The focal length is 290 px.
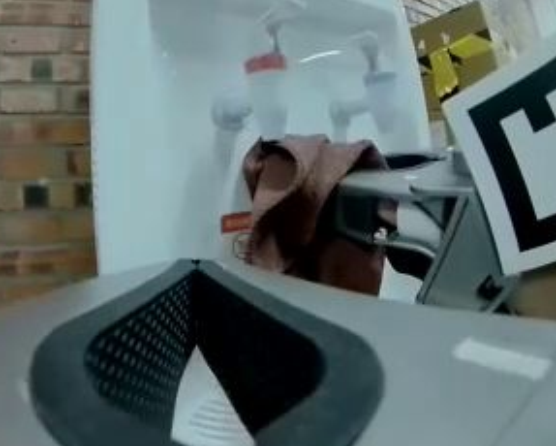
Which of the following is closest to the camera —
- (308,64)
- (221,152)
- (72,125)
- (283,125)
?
(283,125)

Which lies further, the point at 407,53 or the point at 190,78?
the point at 407,53

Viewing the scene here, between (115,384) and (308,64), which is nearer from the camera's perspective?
(115,384)

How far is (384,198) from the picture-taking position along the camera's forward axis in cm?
14.6

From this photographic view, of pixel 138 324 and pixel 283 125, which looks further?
pixel 283 125

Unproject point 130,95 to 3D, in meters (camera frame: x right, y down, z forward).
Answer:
(-0.071, -0.060, 0.121)

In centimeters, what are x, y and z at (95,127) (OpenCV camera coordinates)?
(-8.5, -4.1, 11.5)

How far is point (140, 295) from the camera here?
0.273ft

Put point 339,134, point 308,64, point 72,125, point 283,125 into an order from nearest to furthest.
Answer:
point 283,125
point 308,64
point 339,134
point 72,125

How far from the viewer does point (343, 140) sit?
9.96 inches

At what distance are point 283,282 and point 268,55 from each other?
112 millimetres

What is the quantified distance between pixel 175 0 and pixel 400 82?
0.220 m

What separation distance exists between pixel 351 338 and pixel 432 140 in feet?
2.533

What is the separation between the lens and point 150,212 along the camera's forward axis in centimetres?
13.8

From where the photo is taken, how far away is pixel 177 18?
0.494 ft

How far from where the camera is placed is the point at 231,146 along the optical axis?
19.0cm

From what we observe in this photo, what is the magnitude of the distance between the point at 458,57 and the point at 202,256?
75.6 centimetres

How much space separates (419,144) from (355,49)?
4.26 inches

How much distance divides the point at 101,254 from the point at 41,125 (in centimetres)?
44.4

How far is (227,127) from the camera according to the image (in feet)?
0.612

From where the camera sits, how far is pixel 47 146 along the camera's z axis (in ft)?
1.299

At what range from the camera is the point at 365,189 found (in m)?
0.151

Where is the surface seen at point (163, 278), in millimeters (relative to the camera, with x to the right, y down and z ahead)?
(-37, 20, 98)
